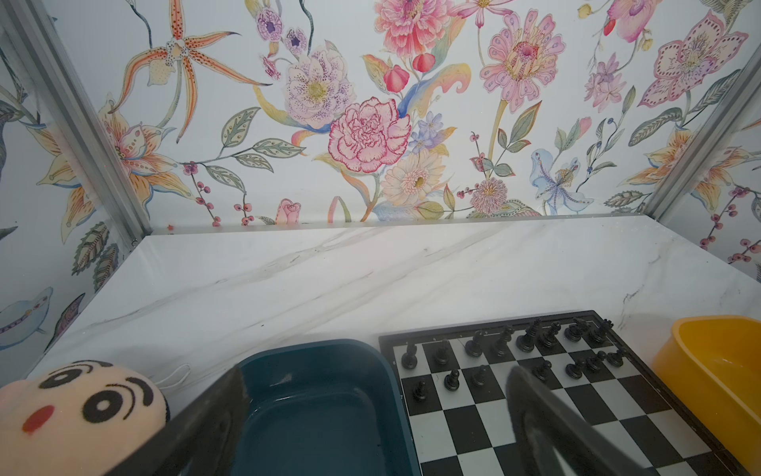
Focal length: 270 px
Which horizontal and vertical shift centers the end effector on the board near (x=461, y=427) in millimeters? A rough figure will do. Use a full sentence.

The lateral and vertical move bringing the gripper in line with the board near (x=461, y=427) is 84 mm to the right and 189 mm down.

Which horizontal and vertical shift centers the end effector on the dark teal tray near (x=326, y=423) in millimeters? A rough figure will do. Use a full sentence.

The lateral and vertical move bringing the gripper in line with the dark teal tray near (x=326, y=423) is 49 mm to the left and 195 mm down.

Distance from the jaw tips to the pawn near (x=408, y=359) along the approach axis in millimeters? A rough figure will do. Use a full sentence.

Along the gripper's pointing direction, the pawn near (x=408, y=359) lies ahead of the fingertips by 150 mm.

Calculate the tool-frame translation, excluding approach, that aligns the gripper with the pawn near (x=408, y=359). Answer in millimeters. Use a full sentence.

To line the gripper up with the pawn near (x=408, y=359) in its own frame, it should move 39 mm to the right and 171 mm down.

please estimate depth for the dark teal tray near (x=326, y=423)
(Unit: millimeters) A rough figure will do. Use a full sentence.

Measured from the camera, the dark teal tray near (x=326, y=423) is 269 mm away.

